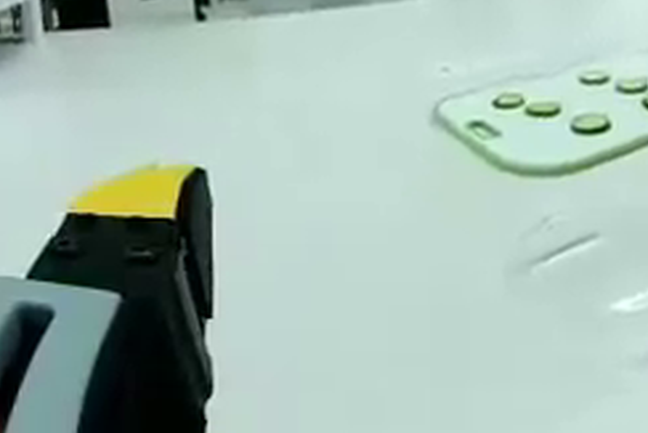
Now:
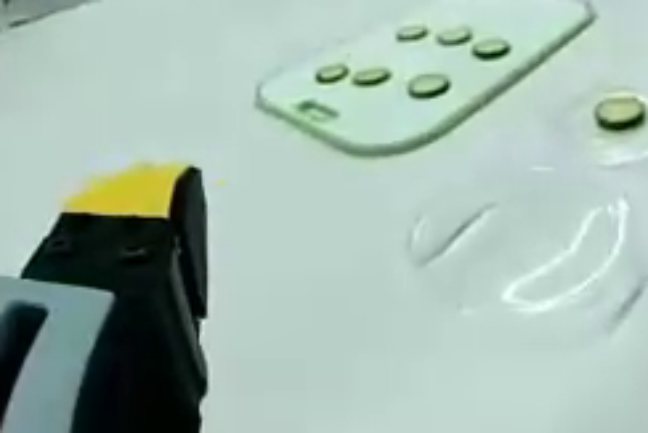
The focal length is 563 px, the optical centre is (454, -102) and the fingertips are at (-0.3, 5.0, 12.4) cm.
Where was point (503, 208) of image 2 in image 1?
[619, 237]
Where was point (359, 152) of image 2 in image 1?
[510, 169]
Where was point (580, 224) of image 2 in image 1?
out of view
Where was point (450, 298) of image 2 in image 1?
[543, 309]
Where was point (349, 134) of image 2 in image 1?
[505, 152]
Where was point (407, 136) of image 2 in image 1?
[556, 162]
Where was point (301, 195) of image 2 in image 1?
[443, 195]
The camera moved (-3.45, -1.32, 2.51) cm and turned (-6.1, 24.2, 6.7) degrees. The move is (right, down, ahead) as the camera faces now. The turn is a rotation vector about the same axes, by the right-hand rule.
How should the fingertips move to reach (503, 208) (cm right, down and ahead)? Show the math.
Match in image 1: (619, 237)
Lens distortion: too large to triangulate
Depth ≈ 26.2 cm
Right of the camera ≈ 2.5 cm
Down from the camera ≈ 16.2 cm
Offset = (right, down, depth) - fingertips = (2.5, 16.2, 26.2) - (-0.3, 5.0, 12.4) = (2.8, 11.2, 13.8) cm
Is that point where the fingertips would close? no
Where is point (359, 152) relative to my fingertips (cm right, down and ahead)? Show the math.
Match in image 1: (510, 169)
Lens distortion: too large to triangulate
Depth ≈ 33.9 cm
Right of the camera ≈ -6.2 cm
Down from the camera ≈ 16.6 cm
Offset = (right, down, depth) - fingertips = (-6.2, 16.6, 33.9) - (-0.3, 5.0, 12.4) = (-5.9, 11.6, 21.5) cm
Is that point where the fingertips would close? no
